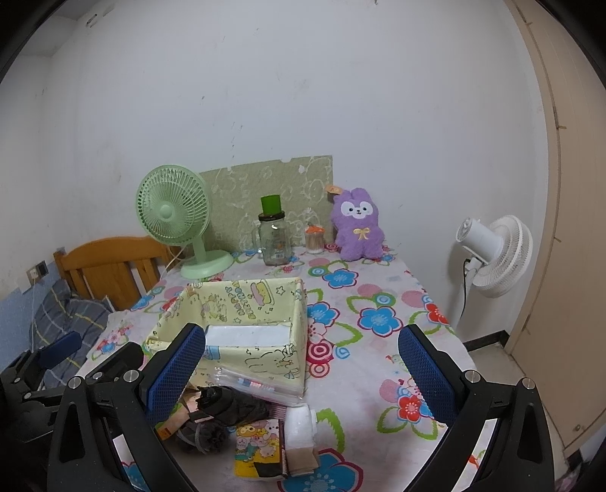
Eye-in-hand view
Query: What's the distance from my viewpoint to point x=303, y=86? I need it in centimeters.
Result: 55.8cm
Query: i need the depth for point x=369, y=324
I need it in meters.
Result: 0.376m
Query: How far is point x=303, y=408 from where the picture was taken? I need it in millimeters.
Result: 228mm
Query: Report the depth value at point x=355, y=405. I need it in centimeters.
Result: 23.9cm
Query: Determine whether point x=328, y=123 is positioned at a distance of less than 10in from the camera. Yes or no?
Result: No
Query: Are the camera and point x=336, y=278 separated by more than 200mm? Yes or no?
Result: Yes
